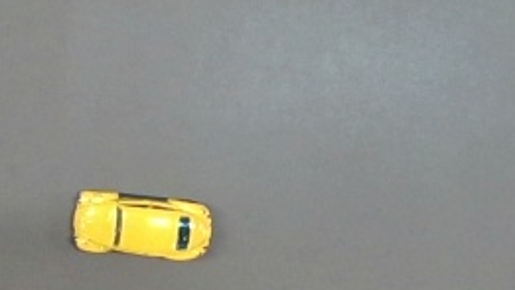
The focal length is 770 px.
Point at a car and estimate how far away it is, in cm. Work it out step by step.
Position in the image: (162, 227)
Opposite edges: (73, 220), (209, 231)
Apparent span = √((209 - 73)² + (231 - 220)²) = 136 px
Actual span ≈ 10.1 cm
Distance = focal length · actual span / apparent span = 770 · 10.1 / 136 = 57.2 cm
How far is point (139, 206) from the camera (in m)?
0.571
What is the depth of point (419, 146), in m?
0.591
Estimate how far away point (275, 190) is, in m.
0.599
